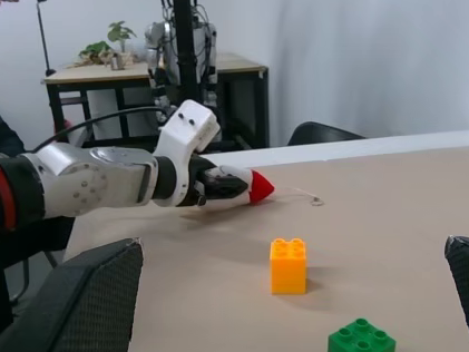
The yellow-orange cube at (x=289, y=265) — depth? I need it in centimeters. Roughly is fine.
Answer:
37 cm
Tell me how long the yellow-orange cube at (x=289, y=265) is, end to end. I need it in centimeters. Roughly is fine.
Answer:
4 cm
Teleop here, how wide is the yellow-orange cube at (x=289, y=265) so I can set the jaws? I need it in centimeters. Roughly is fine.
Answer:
3 cm
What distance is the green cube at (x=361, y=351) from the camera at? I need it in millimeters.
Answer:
259 mm
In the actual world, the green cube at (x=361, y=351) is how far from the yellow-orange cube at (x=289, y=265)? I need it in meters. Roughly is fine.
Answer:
0.12 m
